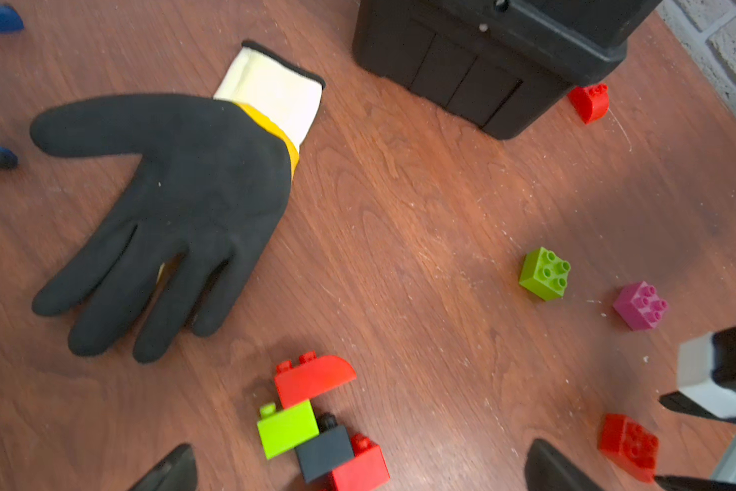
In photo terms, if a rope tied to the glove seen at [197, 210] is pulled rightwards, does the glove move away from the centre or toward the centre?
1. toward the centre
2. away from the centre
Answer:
1.
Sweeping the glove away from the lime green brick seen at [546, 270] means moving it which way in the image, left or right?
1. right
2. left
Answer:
2.
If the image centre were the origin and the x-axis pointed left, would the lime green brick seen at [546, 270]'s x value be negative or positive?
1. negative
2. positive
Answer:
1.
